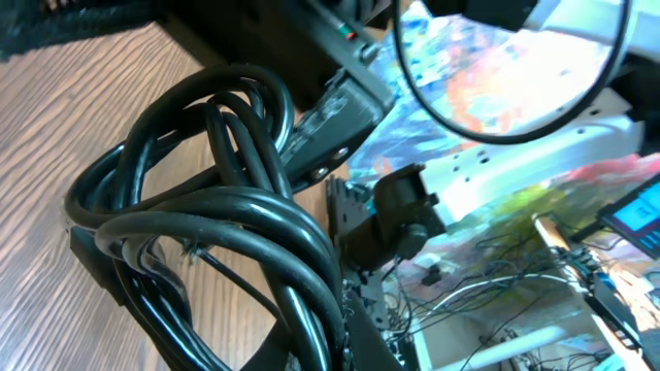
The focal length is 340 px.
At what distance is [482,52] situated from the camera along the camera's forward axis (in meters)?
0.842

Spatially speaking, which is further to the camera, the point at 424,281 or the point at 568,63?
the point at 424,281

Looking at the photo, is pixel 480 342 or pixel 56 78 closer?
pixel 56 78

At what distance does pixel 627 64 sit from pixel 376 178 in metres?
0.877

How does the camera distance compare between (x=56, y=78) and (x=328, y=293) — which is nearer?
(x=328, y=293)

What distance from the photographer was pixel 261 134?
0.090m

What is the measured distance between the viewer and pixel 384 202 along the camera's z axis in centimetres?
38.8

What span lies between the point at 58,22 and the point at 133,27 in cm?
4.1

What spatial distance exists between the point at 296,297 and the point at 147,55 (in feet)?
1.779

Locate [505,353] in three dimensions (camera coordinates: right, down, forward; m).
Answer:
(0.719, 0.692, 1.369)

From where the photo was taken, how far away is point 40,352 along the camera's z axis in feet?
0.775

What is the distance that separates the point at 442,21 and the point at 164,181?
71.9cm

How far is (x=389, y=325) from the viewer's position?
42.1cm

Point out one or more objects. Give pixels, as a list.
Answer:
- looped cables (222,221)

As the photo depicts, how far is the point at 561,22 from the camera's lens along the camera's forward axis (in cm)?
22.2

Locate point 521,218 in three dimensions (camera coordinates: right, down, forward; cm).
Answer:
(78.0, 13.5, 137.0)

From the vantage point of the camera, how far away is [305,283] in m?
0.067

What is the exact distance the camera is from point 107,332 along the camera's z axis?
0.266 metres
